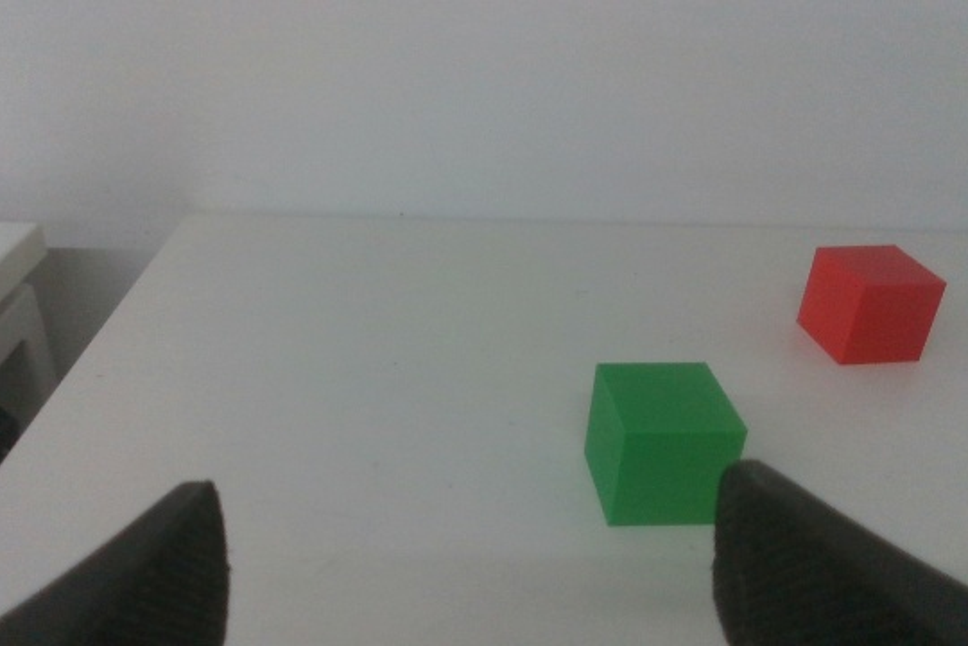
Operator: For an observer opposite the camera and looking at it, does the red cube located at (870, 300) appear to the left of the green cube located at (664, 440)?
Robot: Yes
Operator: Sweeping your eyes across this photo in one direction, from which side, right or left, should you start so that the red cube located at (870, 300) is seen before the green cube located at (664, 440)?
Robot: Right
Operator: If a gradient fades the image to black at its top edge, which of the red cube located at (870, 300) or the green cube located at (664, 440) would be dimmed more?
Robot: The red cube
